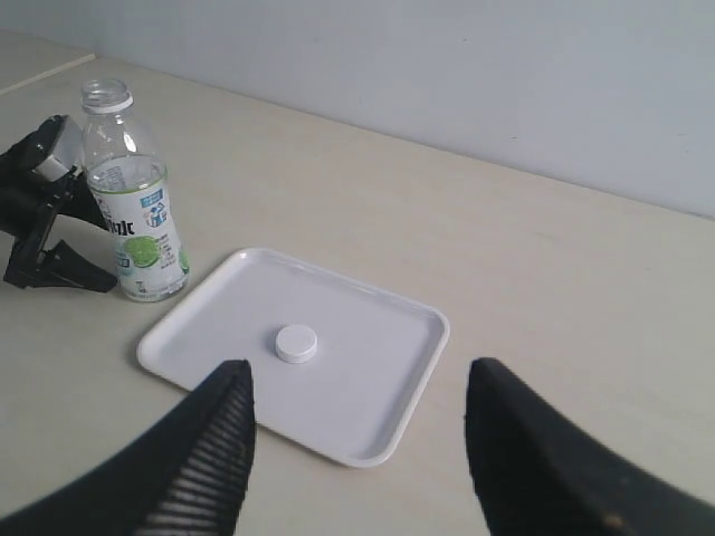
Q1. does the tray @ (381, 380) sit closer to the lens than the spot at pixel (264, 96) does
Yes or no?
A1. yes

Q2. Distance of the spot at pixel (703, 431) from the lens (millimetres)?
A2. 492mm

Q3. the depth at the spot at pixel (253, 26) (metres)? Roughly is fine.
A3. 0.92m

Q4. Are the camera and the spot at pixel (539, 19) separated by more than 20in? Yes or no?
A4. yes

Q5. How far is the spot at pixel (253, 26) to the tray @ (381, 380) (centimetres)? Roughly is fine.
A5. 66cm

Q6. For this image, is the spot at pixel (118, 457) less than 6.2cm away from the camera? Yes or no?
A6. no

